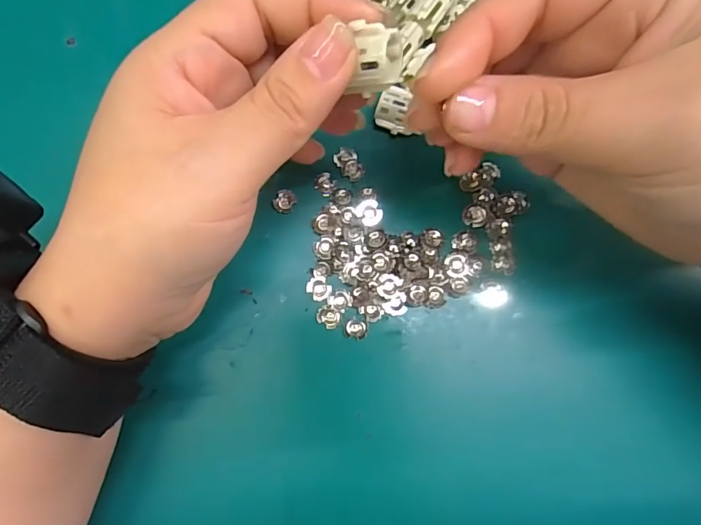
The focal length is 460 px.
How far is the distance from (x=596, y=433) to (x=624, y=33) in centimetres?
20.3

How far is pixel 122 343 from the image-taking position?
0.441 ft

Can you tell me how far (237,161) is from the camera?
0.122 m

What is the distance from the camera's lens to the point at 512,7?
5.13 inches

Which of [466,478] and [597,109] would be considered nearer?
[597,109]

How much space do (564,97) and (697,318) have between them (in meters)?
0.131

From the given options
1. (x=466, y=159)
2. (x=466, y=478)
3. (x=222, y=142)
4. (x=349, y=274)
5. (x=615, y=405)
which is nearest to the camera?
(x=222, y=142)

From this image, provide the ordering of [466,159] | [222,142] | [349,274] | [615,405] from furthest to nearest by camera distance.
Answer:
[615,405]
[349,274]
[466,159]
[222,142]

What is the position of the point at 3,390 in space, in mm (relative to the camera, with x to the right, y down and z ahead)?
(-97, 36, 116)

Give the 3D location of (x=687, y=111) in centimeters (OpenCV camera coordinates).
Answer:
(7.8, -3.5, 12.1)

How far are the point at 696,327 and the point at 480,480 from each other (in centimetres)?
14.2

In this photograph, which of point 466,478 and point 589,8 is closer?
point 589,8

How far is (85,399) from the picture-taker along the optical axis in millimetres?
131

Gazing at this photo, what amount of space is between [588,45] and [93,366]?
0.559ft

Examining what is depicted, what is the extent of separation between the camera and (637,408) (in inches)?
9.60

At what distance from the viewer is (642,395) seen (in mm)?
241

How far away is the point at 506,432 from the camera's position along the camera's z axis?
281mm

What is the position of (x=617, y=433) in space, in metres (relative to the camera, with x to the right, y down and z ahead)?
(0.135, 0.088, 0.253)

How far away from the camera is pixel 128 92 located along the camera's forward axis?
12.5cm

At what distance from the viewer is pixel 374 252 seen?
20.7 cm

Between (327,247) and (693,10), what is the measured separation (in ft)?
0.446

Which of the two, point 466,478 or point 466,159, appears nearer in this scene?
point 466,159

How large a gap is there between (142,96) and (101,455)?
12.7 cm
